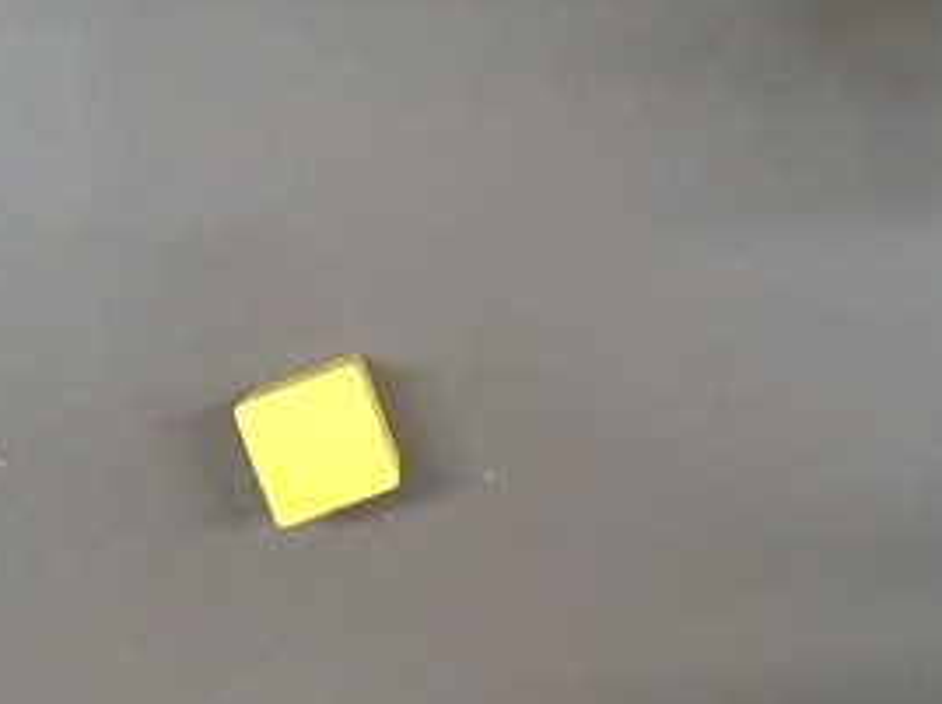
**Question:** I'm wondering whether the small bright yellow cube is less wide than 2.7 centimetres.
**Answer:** Nope

